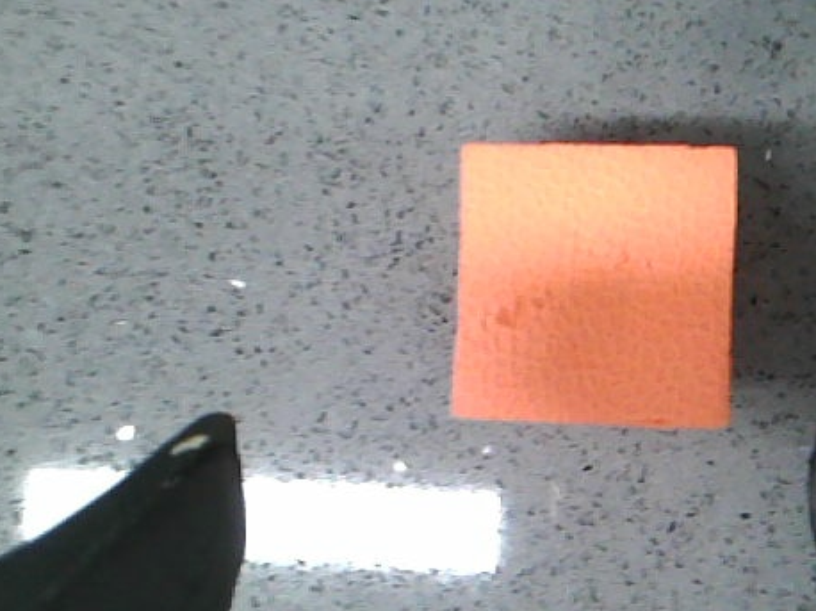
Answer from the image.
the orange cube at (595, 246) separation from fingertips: 7.9cm
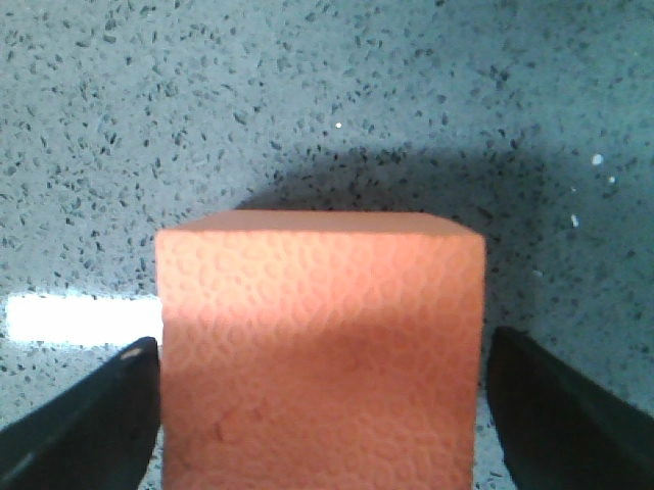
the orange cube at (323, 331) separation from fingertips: 2.8cm
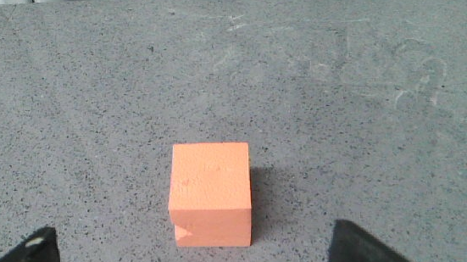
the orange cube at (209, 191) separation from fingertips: 18.2cm
